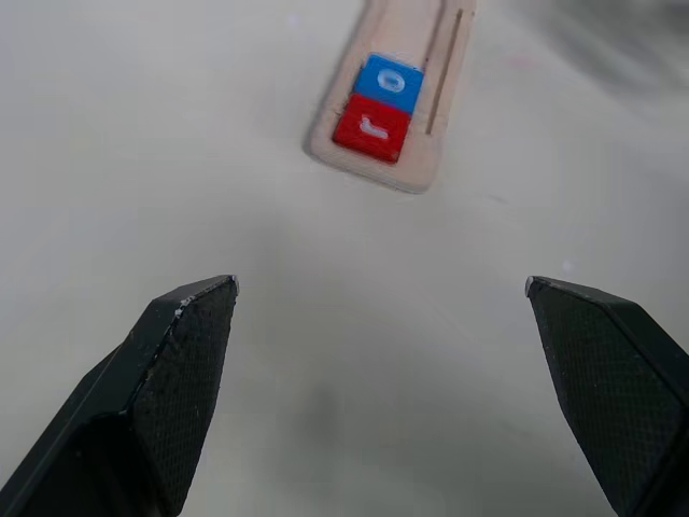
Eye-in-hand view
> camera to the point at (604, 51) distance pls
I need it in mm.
It's about 252 millimeters away.
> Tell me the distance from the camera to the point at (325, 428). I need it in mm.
Roughly 134 millimeters.
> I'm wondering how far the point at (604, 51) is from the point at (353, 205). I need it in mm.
199 millimeters
